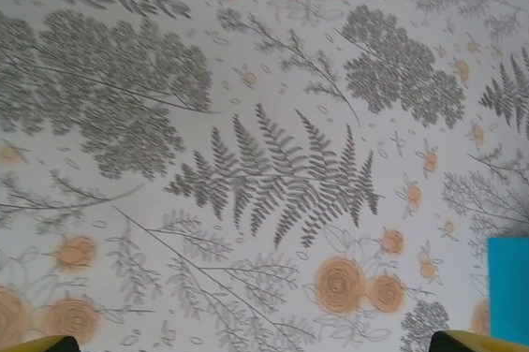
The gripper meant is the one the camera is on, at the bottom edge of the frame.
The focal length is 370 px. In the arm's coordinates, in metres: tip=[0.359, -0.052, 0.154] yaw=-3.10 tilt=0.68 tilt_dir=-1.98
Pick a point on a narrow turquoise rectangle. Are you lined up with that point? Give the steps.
Narrow turquoise rectangle: pixel (515, 256)
Spot straight below the gripper: (177, 304)
Offset right in the image ≈ 0.269 m
Offset up in the image ≈ 0.027 m
Image right, in the arm's axes = (cos(yaw), sin(yaw)) = (cos(-3.10), sin(-3.10)) = (-0.999, -0.042)
Image up, in the arm's axes = (-sin(yaw), cos(yaw)) = (0.042, -0.999)
Move = offset right × image right + offset up × image up = 0.269 × (-0.999, -0.042) + 0.027 × (0.042, -0.999) = (-0.268, -0.038) m
New position = tip + move = (0.359, -0.052) + (-0.268, -0.038) = (0.091, -0.090) m
Length of the move = √((-0.268)² + (-0.038)²) = 0.271 m
Lined up (within 0.02 m)? 0.271 ≥ 0.02, so no
